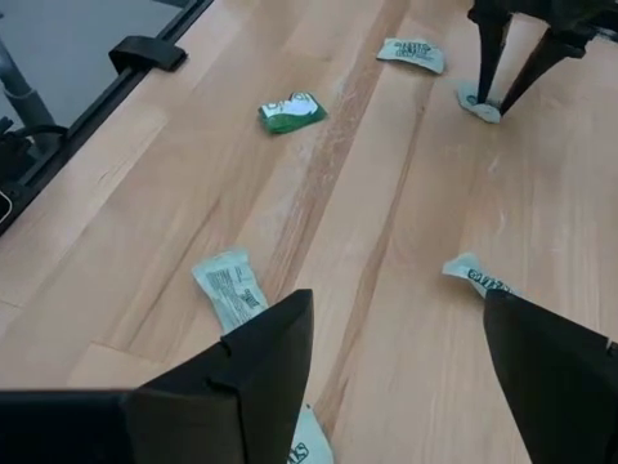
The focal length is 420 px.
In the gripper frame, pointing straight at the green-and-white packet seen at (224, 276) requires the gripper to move down.
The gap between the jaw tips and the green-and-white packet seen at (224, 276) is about 0.16 metres.
